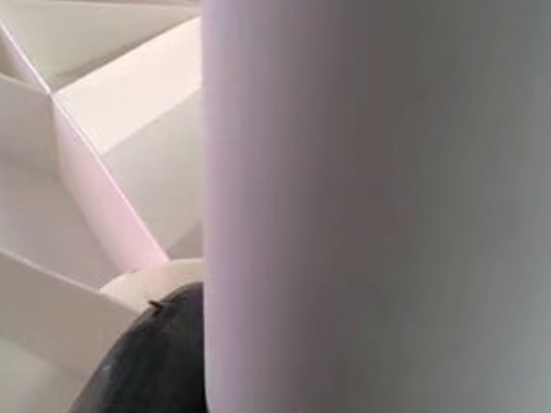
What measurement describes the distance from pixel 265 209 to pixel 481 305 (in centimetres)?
1.7

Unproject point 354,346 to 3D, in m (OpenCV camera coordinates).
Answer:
(0.006, 0.010, 0.052)

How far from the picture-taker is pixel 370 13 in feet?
0.163

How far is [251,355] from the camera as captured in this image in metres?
0.057

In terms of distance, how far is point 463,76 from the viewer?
0.049 meters

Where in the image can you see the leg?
[448,174]

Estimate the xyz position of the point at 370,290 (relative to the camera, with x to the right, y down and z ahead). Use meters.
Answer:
(0.007, 0.006, 0.051)

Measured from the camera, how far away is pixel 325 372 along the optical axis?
0.054 meters

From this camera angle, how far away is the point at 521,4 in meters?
0.046

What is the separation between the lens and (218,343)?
0.199 feet

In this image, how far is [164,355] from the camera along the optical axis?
0.068m

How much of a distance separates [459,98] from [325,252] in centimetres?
1.4

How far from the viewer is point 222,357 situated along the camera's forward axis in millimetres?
61
